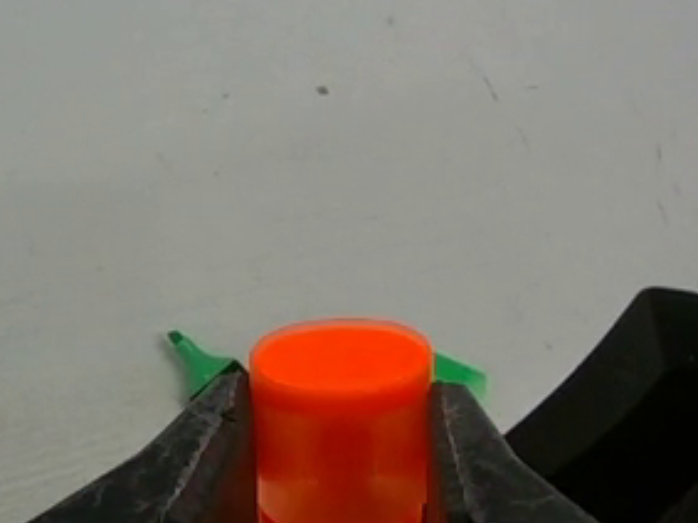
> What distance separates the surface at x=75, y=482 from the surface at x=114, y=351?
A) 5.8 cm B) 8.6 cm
A
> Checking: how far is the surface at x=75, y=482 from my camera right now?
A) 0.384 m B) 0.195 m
A
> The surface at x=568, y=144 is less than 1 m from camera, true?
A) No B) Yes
B
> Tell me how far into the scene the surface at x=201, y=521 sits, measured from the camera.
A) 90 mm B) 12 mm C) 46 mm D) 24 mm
A
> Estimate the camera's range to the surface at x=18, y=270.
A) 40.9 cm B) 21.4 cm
A
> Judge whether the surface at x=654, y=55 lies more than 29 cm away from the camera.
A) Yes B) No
A
